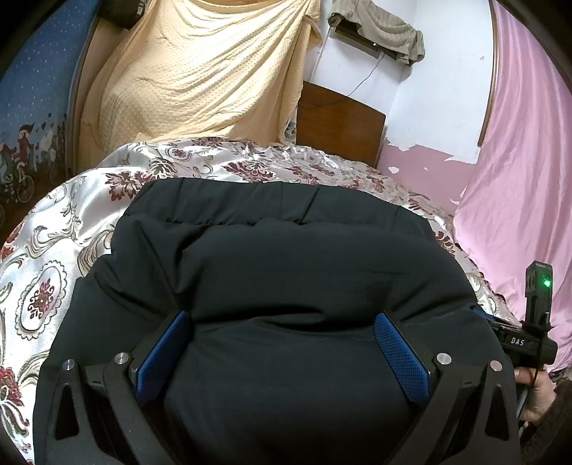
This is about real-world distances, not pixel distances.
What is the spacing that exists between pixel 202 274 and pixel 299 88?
1.48 m

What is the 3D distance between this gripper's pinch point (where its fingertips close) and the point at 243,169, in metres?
0.48

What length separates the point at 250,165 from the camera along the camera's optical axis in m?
0.58

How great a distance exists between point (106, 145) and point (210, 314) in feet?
3.45

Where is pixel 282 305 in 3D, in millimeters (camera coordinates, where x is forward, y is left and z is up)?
(117, 0, -30)

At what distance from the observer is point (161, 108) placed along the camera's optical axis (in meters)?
0.69

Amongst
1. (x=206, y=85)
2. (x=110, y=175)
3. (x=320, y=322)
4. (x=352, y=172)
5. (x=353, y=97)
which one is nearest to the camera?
(x=320, y=322)

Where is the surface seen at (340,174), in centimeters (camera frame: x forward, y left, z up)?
(105.9, -29.4, 38.0)

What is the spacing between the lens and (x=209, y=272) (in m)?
0.12

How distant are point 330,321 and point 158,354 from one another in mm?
87

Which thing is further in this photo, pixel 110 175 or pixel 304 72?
pixel 304 72

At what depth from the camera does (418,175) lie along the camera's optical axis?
3.878ft

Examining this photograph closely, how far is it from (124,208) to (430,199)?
1395 mm

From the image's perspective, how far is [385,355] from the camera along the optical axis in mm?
93

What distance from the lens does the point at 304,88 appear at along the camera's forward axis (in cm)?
119.2

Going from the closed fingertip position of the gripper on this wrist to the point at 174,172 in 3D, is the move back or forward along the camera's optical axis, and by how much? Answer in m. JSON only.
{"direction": "forward", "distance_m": 0.220}

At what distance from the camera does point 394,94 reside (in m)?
1.32

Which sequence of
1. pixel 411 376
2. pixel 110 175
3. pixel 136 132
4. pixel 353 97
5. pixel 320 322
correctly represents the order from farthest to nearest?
pixel 353 97 → pixel 136 132 → pixel 110 175 → pixel 320 322 → pixel 411 376

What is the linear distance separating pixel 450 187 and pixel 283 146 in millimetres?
1014

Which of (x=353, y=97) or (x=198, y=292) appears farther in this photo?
(x=353, y=97)

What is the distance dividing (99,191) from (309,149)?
3.857ft

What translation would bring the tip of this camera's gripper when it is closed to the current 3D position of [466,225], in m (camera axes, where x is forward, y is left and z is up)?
(0.503, -0.711, 0.126)

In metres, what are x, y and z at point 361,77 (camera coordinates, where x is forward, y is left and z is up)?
(1.220, -0.600, 1.302)

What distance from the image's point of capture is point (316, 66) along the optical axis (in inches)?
45.86

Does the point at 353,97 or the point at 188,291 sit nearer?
the point at 188,291

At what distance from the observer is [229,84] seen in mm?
832

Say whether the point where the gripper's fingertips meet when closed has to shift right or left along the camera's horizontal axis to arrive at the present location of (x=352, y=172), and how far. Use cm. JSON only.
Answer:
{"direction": "right", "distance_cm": 36.7}
